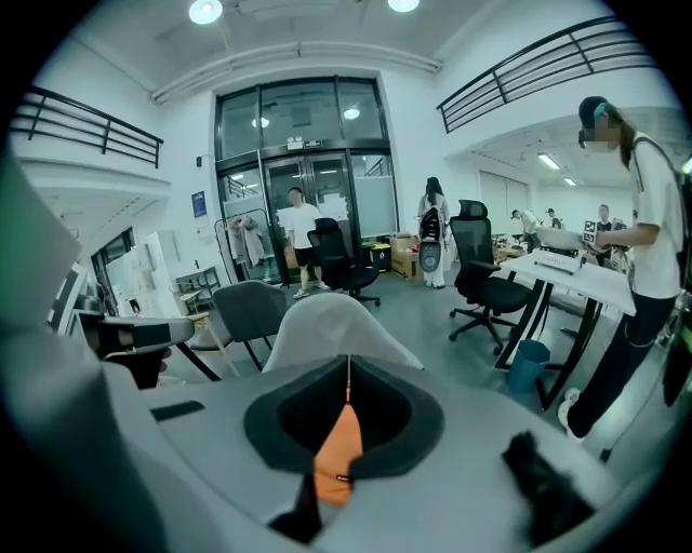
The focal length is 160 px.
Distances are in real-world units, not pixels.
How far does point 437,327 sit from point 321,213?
2680mm

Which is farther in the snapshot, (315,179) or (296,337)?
(315,179)

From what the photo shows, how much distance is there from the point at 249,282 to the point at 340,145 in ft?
10.352

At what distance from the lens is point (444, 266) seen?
8.880 ft

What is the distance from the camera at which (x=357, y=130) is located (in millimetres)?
2680

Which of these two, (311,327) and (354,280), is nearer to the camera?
(311,327)

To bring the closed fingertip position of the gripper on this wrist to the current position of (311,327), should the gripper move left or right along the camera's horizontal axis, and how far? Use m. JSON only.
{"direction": "left", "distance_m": 0.120}

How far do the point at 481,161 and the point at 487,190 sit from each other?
772mm

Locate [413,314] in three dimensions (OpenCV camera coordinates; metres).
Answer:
(0.675, 0.413, 1.695)

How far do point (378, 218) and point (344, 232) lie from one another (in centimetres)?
78.4

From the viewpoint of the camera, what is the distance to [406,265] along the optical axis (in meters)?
2.619

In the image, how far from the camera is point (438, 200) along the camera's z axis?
1.860 m

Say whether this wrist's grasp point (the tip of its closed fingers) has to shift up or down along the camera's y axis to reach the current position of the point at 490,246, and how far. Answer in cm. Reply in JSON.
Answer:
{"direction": "up", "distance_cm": 32.9}

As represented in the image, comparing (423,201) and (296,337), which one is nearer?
(296,337)

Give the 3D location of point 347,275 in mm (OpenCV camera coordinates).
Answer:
(-42, -11, 1798)

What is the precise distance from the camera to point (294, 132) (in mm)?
2476

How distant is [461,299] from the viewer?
1805mm

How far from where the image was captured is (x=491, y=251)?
3.999 feet

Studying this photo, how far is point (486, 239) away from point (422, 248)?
93.6 centimetres

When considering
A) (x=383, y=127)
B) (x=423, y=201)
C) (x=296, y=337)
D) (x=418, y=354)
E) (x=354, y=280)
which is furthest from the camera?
(x=383, y=127)

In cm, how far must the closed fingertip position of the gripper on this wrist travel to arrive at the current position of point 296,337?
43.9

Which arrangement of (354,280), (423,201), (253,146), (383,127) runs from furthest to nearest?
(383,127) > (253,146) > (423,201) > (354,280)

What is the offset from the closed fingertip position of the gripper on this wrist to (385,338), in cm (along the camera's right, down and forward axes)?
(11.0, 13.5, 36.8)

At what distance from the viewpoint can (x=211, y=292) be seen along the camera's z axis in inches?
93.12

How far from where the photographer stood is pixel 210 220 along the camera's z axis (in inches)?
90.59

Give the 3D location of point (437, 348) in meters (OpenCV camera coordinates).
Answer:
(0.699, 0.582, 1.185)

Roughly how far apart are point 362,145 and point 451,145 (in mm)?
1825
